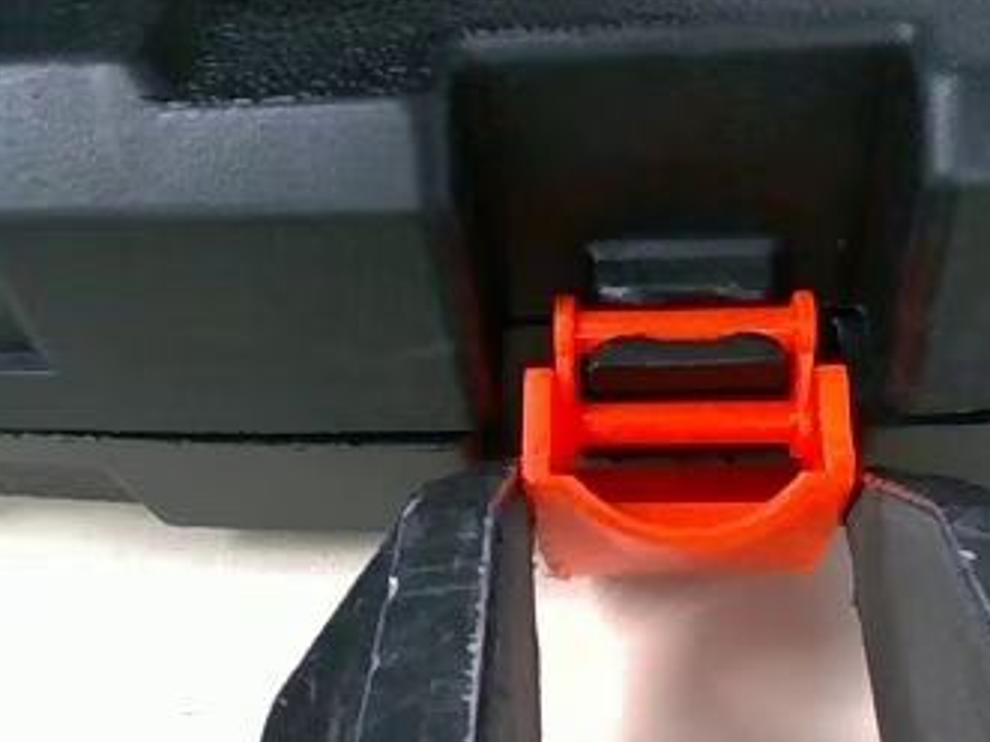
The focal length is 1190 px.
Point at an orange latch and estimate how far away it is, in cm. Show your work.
Position in the image: (653, 477)
Edges: (524, 437), (850, 433)
Size in pixels = sqrt((850 - 524)**2 + (437 - 433)**2) = 326 px
Real size ~ 2.8 cm
Depth = focal length * real size / size in pixels = 1190 * 2.8 / 326 = 10.2 cm
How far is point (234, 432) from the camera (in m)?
0.110
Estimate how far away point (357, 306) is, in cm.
9.5
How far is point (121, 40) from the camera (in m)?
0.090
